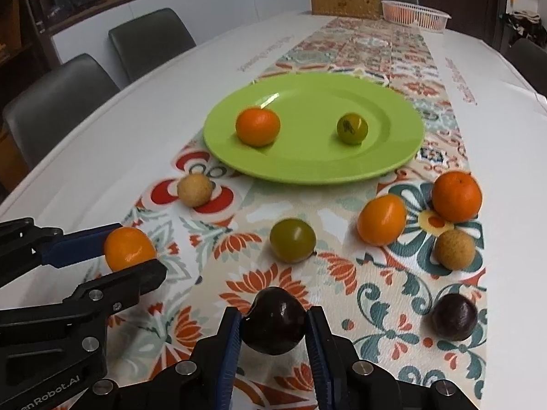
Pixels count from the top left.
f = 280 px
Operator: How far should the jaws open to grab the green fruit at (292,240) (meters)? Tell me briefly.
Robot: The width of the green fruit at (292,240) is 0.028 m.
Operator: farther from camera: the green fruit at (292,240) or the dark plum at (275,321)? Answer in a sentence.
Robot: Seen from the camera, of the green fruit at (292,240) and the dark plum at (275,321) the further one is the green fruit.
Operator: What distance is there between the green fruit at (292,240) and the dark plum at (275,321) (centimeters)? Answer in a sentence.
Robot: Measured in 3D, the distance from the green fruit at (292,240) to the dark plum at (275,321) is 6.5 cm.
